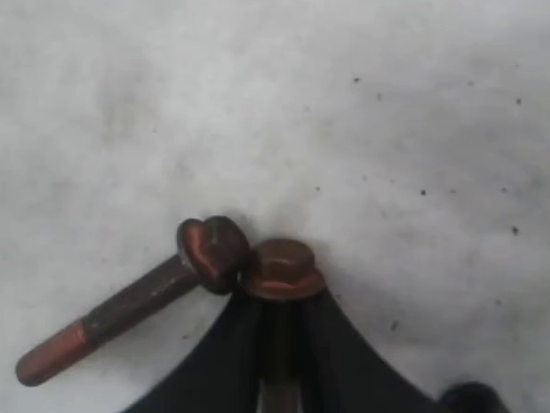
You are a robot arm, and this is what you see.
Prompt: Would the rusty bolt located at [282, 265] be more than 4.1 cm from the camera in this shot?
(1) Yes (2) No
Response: 1

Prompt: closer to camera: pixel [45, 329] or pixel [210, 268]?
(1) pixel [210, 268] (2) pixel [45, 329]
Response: 1

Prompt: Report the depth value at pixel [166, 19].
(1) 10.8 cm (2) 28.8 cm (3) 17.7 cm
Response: 1

